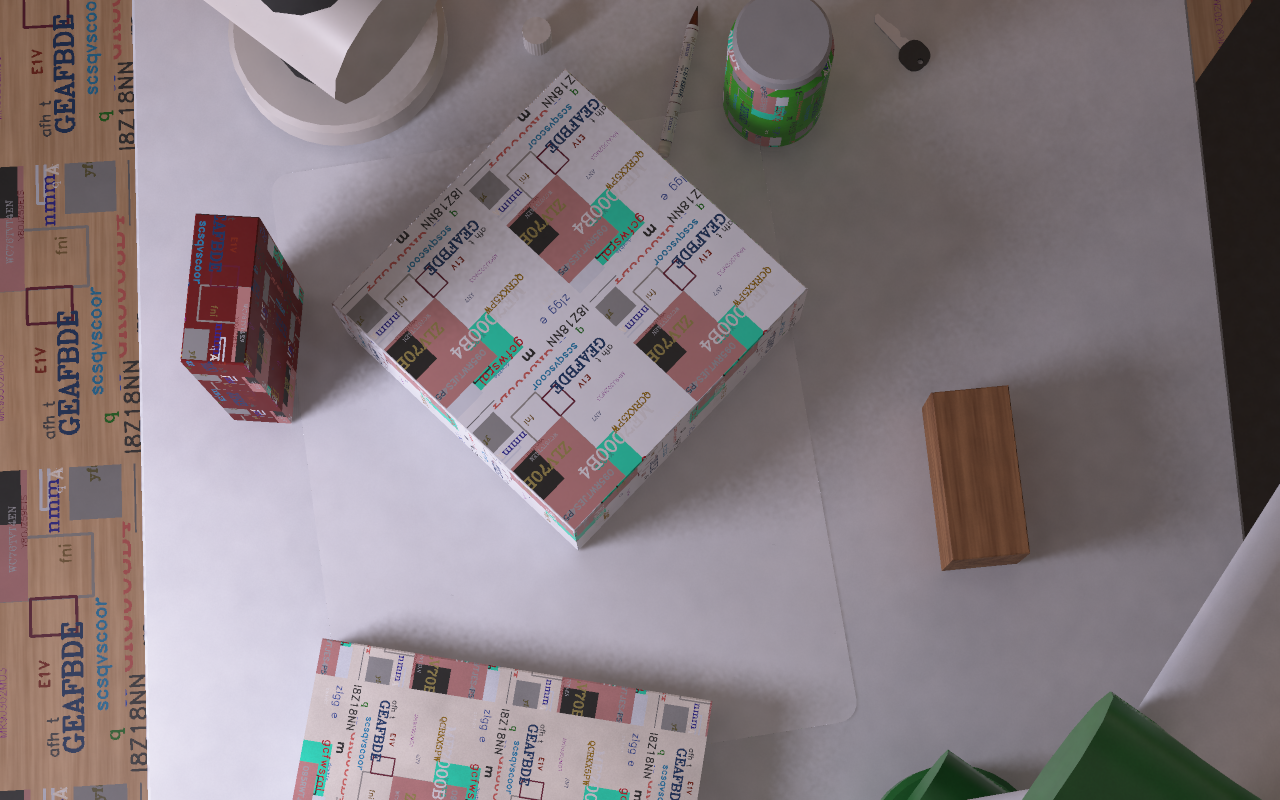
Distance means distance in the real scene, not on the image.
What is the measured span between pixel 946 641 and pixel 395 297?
0.404m

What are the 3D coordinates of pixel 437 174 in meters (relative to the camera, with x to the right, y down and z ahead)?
(-0.132, -0.147, 1.564)

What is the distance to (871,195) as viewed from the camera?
5.121 ft

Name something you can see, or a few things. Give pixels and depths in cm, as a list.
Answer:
- box [571,308]: 146.0 cm
- cap [537,36]: 155.9 cm

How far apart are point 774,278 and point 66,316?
106.1 cm

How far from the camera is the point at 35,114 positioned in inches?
92.62

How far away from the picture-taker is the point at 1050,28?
1.582 m

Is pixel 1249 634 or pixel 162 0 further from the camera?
pixel 162 0

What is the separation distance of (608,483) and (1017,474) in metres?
0.252

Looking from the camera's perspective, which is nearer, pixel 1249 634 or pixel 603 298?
pixel 1249 634

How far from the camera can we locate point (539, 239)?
1468 mm

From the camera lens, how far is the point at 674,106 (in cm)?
156.4

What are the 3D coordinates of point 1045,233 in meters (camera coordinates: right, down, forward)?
(0.262, -0.108, 1.556)

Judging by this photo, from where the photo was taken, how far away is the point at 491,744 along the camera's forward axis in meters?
1.458

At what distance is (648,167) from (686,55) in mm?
127

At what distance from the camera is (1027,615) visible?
1.508 metres

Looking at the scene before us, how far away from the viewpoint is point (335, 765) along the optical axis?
1456 millimetres

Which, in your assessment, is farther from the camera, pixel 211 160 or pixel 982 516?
pixel 211 160
